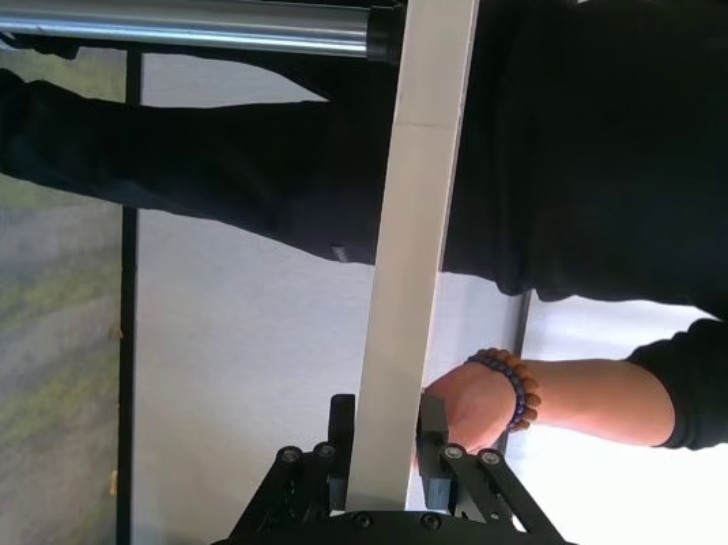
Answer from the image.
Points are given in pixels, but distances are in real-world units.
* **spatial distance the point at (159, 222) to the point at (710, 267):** 1.2 m.
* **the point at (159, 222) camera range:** 1.3 m.
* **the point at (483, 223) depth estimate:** 0.6 m.
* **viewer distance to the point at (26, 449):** 1.1 m.
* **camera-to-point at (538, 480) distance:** 1.3 m.
